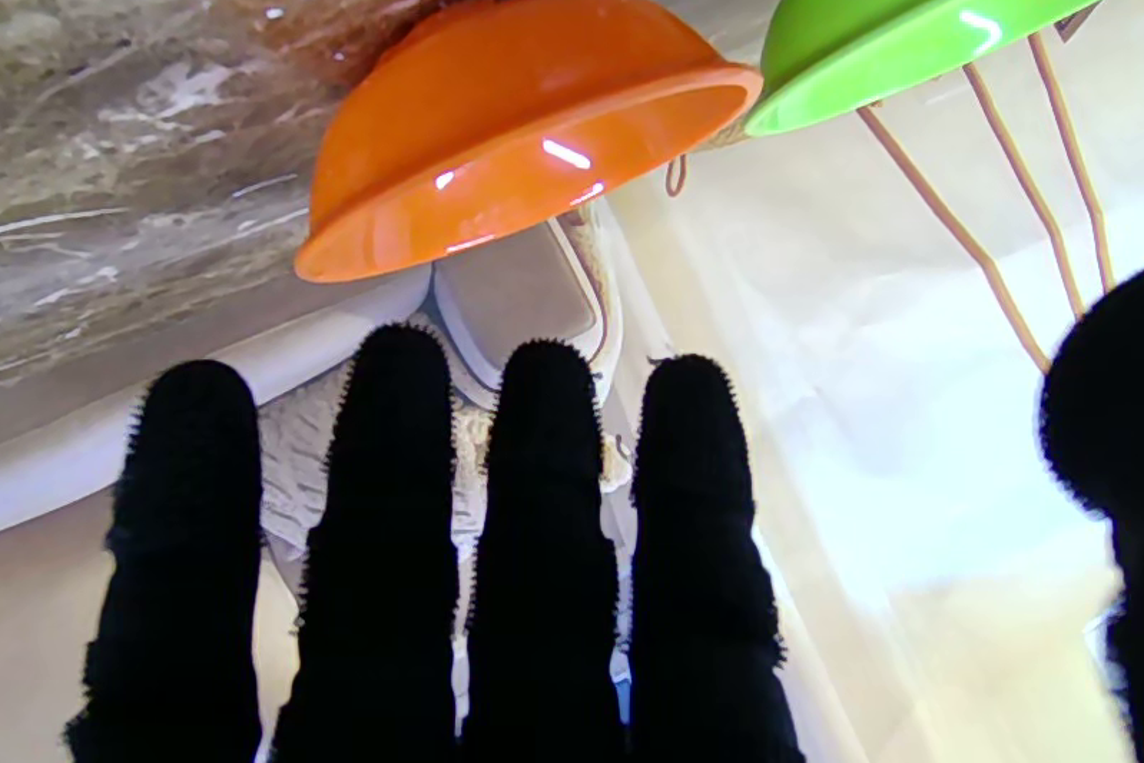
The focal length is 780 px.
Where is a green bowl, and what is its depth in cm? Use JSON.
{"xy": [894, 13], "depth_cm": 21.3}
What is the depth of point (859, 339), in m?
0.61
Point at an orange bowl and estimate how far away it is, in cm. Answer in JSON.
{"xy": [543, 92], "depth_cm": 17.8}
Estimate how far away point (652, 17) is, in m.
0.19
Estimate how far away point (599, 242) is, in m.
0.57
